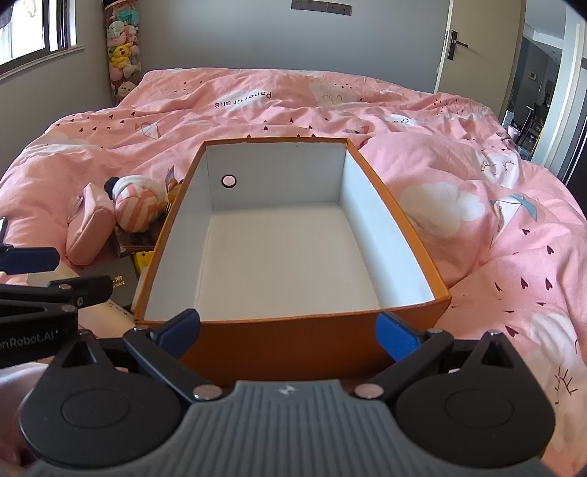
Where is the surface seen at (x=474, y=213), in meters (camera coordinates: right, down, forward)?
(0.266, -0.049, 0.330)

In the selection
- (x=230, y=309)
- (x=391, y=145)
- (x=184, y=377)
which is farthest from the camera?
(x=391, y=145)

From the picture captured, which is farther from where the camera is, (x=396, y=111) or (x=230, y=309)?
(x=396, y=111)

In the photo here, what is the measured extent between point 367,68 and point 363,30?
1.018ft

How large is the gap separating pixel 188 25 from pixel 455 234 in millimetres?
2154

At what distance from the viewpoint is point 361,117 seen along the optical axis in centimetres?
75.1

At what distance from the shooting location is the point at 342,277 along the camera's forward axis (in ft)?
1.077

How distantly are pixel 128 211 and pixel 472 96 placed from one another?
7.886 feet

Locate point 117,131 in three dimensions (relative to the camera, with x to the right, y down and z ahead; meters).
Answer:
(-0.424, -0.286, 0.540)

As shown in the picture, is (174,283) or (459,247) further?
(459,247)

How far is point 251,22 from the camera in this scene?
1.446 metres

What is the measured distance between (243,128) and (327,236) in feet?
1.074

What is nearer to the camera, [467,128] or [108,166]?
[108,166]

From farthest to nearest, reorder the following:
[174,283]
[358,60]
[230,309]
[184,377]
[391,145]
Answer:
[358,60] > [391,145] > [230,309] > [174,283] > [184,377]

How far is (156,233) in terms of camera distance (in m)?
0.331

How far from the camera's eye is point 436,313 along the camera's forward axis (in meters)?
0.161

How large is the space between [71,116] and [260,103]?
0.534 m

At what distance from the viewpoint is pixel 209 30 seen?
4.801 ft

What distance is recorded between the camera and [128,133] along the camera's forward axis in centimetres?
55.8

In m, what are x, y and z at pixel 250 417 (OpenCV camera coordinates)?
(-0.008, 0.034, 0.047)

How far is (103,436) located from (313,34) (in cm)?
214.8

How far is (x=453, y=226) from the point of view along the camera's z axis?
12.97 inches

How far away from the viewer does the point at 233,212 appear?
16.17 inches
